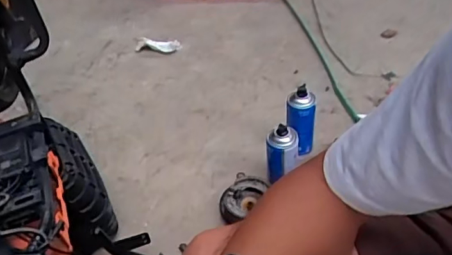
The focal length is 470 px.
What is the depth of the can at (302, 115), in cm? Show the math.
Edges: (302, 84), (302, 156)
Actual size ≈ 16.3 cm
Apparent size = 156 − 84 = 72 px
Distance = focal length × actual size / apparent size = 470 × 16.3 / 72 = 106.4 cm
